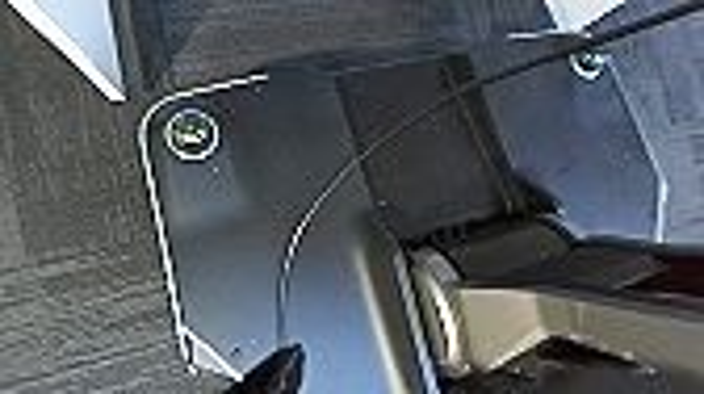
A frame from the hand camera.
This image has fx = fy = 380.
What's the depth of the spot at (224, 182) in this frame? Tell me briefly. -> In camera coordinates, the spot at (224, 182) has a depth of 41.0cm.
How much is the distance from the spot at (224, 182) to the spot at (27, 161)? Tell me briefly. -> The Euclidean distance from the spot at (224, 182) to the spot at (27, 161) measures 42.2cm.
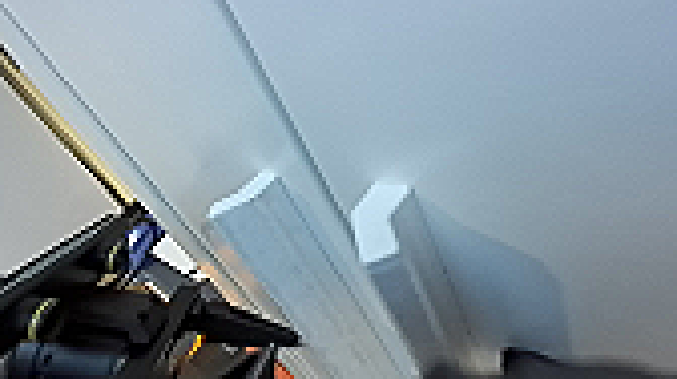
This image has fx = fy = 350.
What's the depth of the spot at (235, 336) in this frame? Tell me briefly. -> In camera coordinates, the spot at (235, 336) has a depth of 25.0cm.
